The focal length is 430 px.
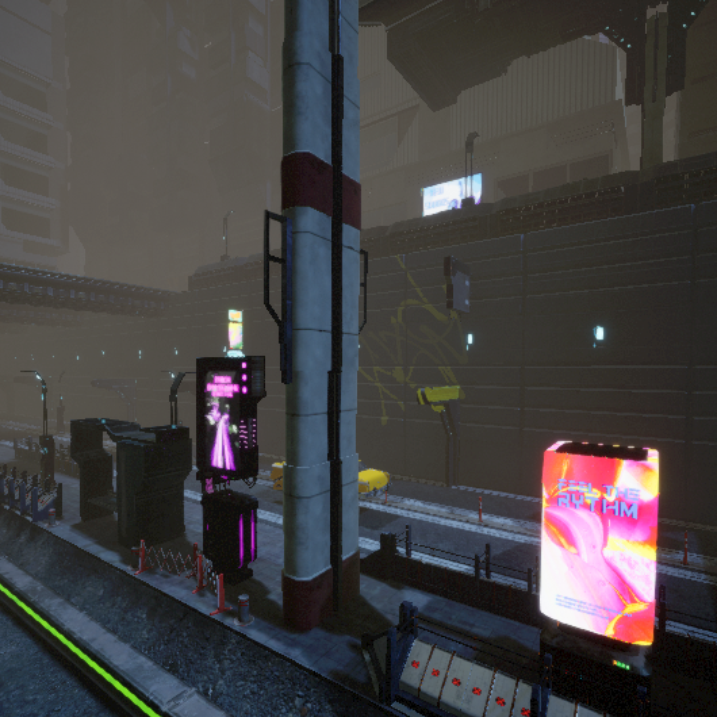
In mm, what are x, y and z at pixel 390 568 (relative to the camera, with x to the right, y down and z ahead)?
(863, 5822, 11561)

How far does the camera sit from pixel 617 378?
17.9 metres

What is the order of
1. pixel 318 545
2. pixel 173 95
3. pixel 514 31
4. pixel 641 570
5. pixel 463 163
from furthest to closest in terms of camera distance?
pixel 173 95
pixel 463 163
pixel 514 31
pixel 641 570
pixel 318 545

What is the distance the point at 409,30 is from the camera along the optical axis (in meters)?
24.1

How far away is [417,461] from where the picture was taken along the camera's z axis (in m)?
23.0

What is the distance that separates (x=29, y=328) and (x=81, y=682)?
56.2 meters

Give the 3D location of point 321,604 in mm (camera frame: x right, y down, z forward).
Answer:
(-837, 5494, 9251)

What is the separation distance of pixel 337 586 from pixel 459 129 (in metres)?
38.7

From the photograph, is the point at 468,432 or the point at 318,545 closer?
the point at 318,545

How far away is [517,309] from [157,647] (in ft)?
60.2

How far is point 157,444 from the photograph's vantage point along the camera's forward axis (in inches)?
506

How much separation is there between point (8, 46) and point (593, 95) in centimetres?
7412

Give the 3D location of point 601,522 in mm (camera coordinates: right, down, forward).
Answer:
(9144, 6264, 16271)

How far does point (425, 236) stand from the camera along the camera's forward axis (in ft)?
78.2

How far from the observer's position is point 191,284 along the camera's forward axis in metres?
34.7

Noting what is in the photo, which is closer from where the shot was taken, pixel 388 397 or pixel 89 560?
pixel 89 560

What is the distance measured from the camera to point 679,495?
16.8 meters

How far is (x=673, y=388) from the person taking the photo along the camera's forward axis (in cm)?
1710

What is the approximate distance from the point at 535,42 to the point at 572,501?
77.8 ft

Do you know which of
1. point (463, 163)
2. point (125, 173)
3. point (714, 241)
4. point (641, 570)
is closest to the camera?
point (641, 570)

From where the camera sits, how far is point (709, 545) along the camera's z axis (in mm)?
14229

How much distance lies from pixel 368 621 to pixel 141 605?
6.08 metres

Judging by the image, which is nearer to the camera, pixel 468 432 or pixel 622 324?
pixel 622 324
